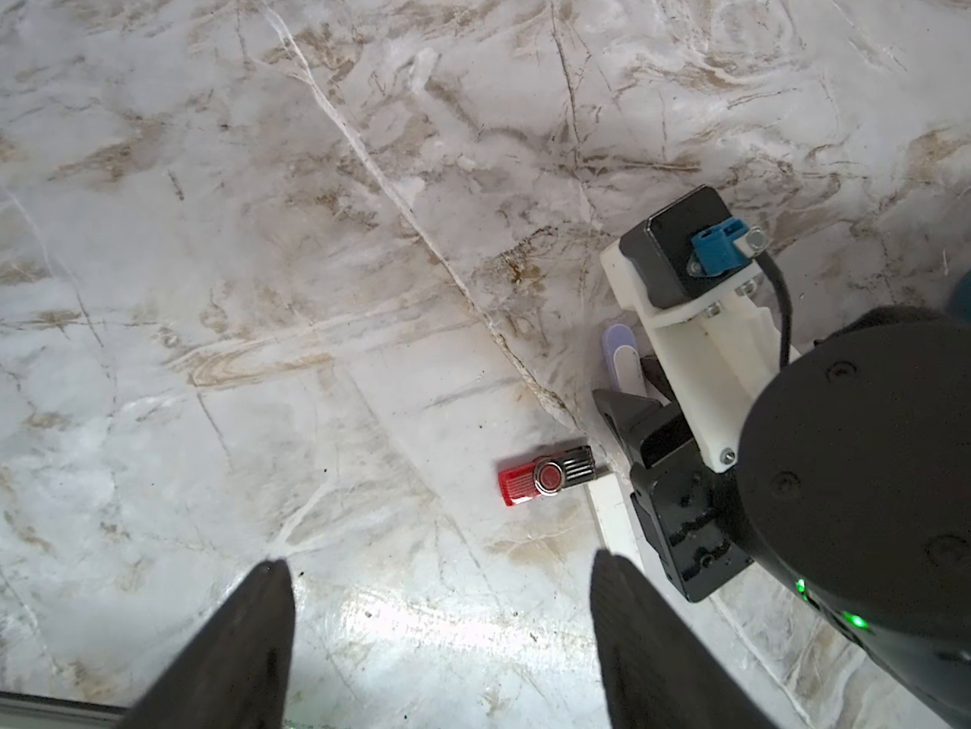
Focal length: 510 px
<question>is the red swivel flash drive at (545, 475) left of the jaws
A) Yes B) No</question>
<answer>B</answer>
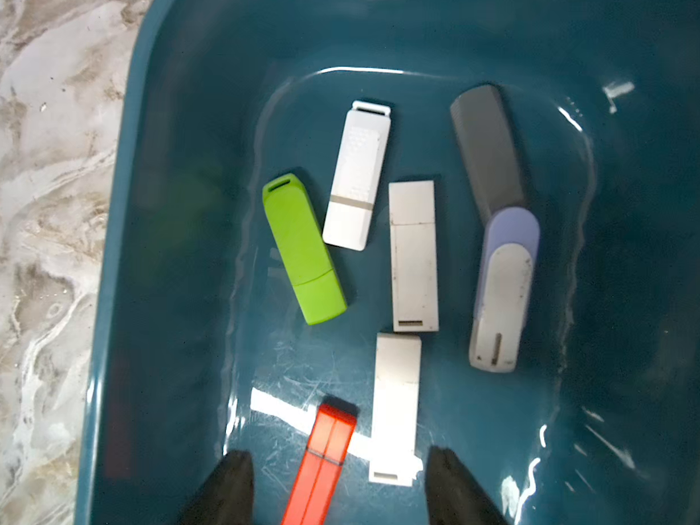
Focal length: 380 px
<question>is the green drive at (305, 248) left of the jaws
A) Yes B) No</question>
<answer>A</answer>
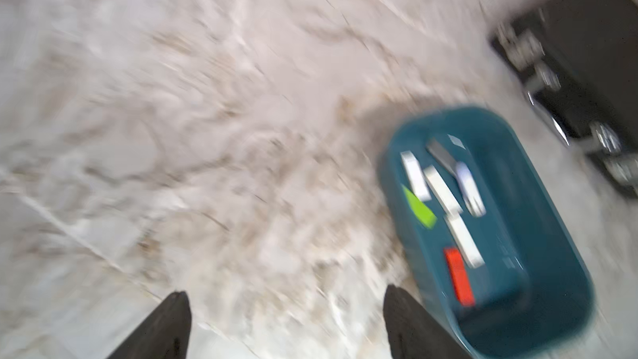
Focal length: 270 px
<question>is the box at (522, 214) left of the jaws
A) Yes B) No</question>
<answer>B</answer>
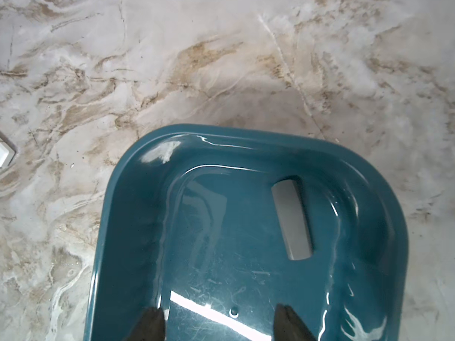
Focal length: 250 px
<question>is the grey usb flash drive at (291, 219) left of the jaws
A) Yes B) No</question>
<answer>B</answer>
